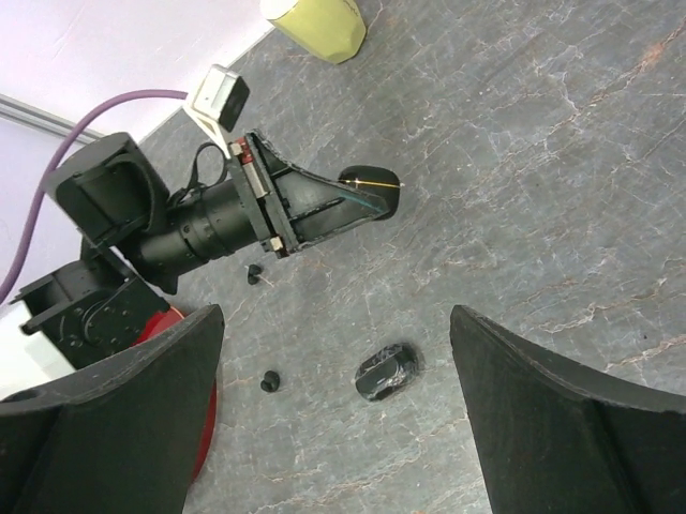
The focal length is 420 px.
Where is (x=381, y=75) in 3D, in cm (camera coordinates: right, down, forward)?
(4.7, -21.5, 49.2)

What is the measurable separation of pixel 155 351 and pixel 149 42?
74.7cm

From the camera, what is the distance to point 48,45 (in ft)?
2.207

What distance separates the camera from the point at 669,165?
30.0 centimetres

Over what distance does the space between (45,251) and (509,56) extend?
0.823 meters

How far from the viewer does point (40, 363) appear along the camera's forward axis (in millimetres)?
280

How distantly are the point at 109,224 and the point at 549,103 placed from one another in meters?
0.372

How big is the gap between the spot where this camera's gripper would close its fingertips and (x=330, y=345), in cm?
32.3

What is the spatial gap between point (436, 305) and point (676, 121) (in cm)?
23.1

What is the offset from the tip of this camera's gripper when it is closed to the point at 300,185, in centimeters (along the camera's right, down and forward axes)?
(-3.0, -7.7, 18.0)

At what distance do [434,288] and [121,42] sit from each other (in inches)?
25.73

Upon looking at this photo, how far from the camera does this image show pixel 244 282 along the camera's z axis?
0.577 m

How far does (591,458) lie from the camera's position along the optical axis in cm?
6.7

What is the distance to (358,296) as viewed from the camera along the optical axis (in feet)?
1.481

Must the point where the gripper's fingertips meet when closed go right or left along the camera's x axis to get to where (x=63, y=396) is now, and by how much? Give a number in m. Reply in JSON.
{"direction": "left", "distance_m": 0.047}

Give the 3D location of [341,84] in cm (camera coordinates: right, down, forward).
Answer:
(0.1, -22.1, 53.1)

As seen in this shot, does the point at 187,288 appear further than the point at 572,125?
Yes

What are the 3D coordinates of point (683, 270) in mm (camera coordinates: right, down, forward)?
(235, 9, 284)

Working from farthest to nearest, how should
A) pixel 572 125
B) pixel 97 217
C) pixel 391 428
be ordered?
pixel 391 428, pixel 572 125, pixel 97 217

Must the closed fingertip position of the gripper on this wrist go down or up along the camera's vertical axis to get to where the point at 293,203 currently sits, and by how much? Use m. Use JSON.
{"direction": "up", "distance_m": 0.063}

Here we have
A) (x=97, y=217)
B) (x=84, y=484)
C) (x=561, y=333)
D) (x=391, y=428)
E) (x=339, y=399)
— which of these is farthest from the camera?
(x=339, y=399)

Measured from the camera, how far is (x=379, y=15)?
512mm

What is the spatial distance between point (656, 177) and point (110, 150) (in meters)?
0.392

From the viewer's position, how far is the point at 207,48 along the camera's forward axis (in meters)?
0.708

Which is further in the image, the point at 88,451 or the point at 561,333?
the point at 561,333

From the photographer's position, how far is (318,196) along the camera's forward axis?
0.332 meters

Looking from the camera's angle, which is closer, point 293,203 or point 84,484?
point 84,484
